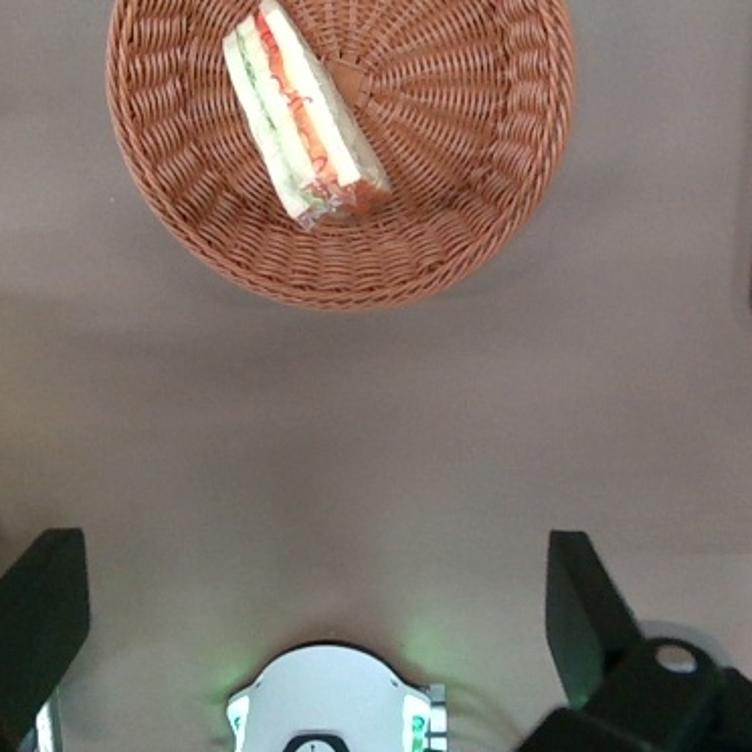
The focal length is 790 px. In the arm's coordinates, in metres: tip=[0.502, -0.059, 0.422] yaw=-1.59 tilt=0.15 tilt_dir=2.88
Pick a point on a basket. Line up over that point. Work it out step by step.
Basket: at (457, 41)
Where the gripper would land: (379, 198)
Error right in the image ≈ 0.051 m
Error up in the image ≈ 0.096 m
Image right, in the arm's axes = (cos(yaw), sin(yaw)) = (cos(-1.59), sin(-1.59)) = (-0.019, -1.000)
Image up, in the arm's axes = (-sin(yaw), cos(yaw)) = (1.000, -0.019)
Move = error right × image right + error up × image up = 0.051 × (-0.019, -1.000) + 0.096 × (1.000, -0.019) = (0.095, -0.053) m
Target = tip + move = (0.502, -0.059) + (0.095, -0.053) = (0.597, -0.112) m
Distance to move = √(0.095² + (-0.053)²) = 0.109 m
Lined up already (within 0.02 m)? 0.109 ≥ 0.02, so no
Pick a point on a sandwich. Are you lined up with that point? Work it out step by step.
Sandwich: at (302, 118)
Where the gripper would land: (379, 198)
Error right in the image ≈ -0.043 m
Error up in the image ≈ 0.055 m
Image right, in the arm's axes = (cos(yaw), sin(yaw)) = (cos(-1.59), sin(-1.59)) = (-0.019, -1.000)
Image up, in the arm's axes = (-sin(yaw), cos(yaw)) = (1.000, -0.019)
Move = error right × image right + error up × image up = -0.043 × (-0.019, -1.000) + 0.055 × (1.000, -0.019) = (0.056, 0.042) m
Target = tip + move = (0.502, -0.059) + (0.056, 0.042) = (0.558, -0.017) m
Distance to move = √(0.056² + 0.042²) = 0.070 m
Lined up (within 0.02 m)? 0.070 ≥ 0.02, so no
